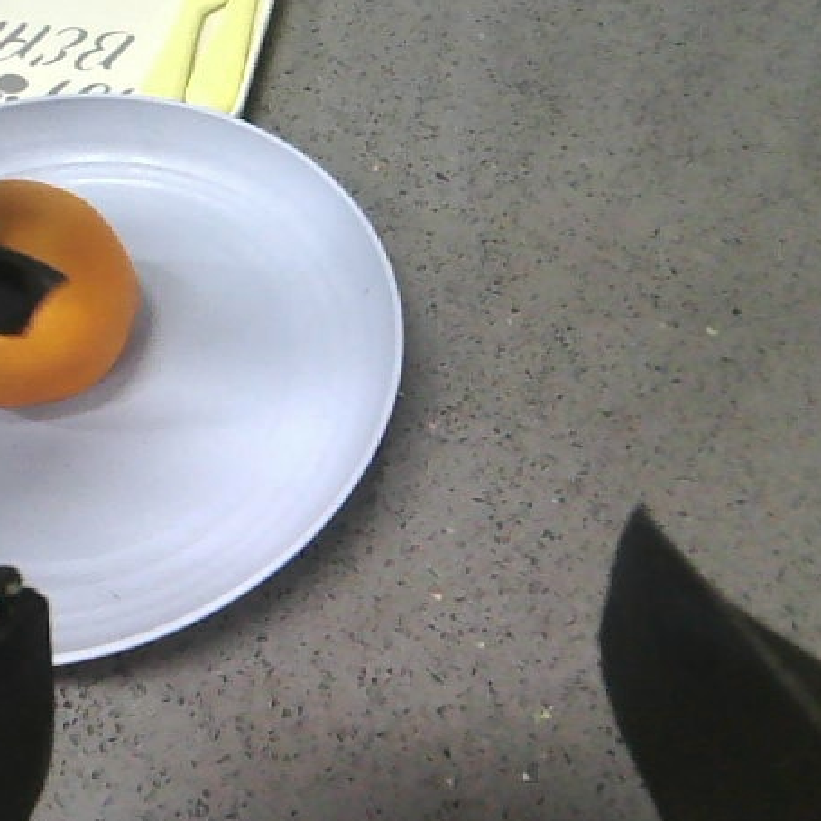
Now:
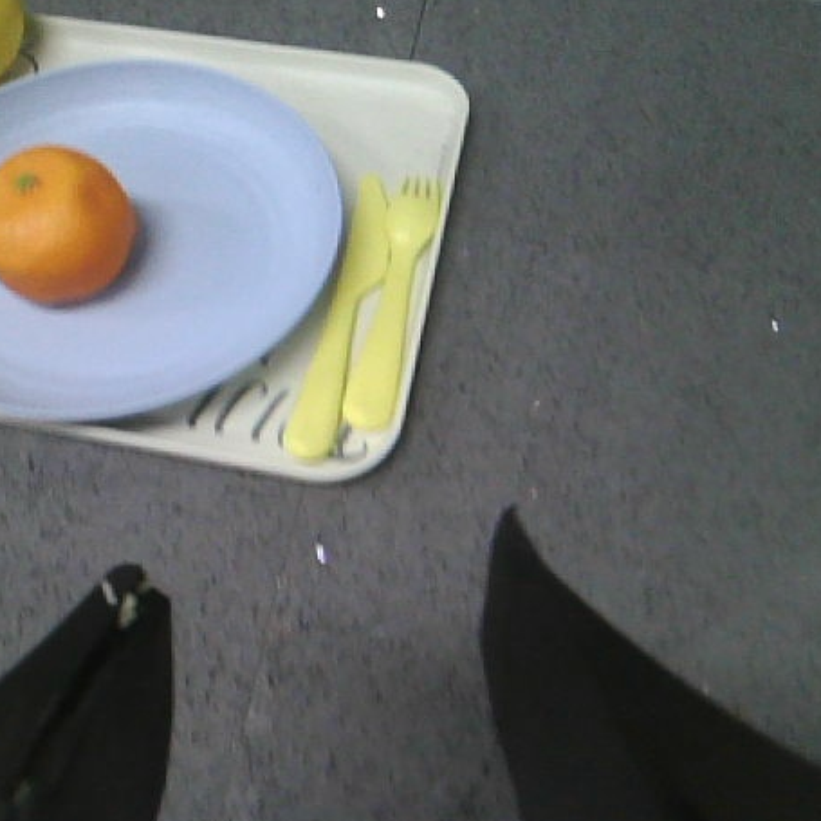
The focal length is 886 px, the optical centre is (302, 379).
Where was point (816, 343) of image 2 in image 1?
[646, 45]
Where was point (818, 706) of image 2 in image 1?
[644, 312]
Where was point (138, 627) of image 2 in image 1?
on the gripper
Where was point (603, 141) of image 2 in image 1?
out of view
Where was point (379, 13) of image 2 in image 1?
out of view
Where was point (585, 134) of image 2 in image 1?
out of view
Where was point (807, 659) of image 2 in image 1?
[634, 278]
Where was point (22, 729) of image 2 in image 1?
on the gripper
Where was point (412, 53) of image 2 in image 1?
out of view
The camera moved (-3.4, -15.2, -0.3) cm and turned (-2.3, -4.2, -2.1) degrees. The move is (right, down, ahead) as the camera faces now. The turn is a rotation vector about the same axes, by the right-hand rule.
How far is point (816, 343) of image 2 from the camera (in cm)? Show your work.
Same point in image 1: (646, 45)
Lens distortion: small
With the camera's turn undone = (646, 45) rotated by (2.3, 4.2, 2.1) degrees = (743, 7)
Shift in y = 7 - 343 = -336 px
Pixels from centre = 7 - 379 = -372 px
Depth = (focal length * move down - pixels from centre * move ahead) / shift = (886 * (-15.2) - (-372) * (-0.3)) / (-336) = (-13467.2 - 111.6) / (-336) = -13578.8 / (-336) = 40.4 cm
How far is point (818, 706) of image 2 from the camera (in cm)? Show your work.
Same point in image 1: (644, 312)
Lens distortion: small
With the camera's turn undone = (644, 312) rotated by (2.3, 4.2, 2.1) degrees = (725, 288)
Shift in y = 288 - 706 = -418 px
Pixels from centre = 288 - 379 = -91 px
Depth = (focal length * move down - pixels from centre * move ahead) / shift = (886 * (-15.2) - (-91) * (-0.3)) / (-418) = (-13467.2 - 27.3) / (-418) = -13494.5 / (-418) = 32.3 cm
